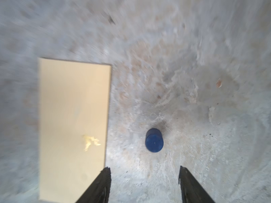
Operator: Tell me if the yellow-tan envelope located at [72, 105] is further right than the fingers. Return a boolean.
Robot: False
Operator: Is it a move to the right to line the TCP up with the blue cap located at [154, 140]? Return a boolean.
Robot: True
Operator: Looking at this wrist-camera photo, should the end effector go up or down to be pointed right at the yellow-tan envelope located at [72, 105]?
Robot: up
Operator: If the gripper moves 170 millimetres in the direction it points, is it still short of the yellow-tan envelope located at [72, 105], or not? Return a boolean.
Robot: False
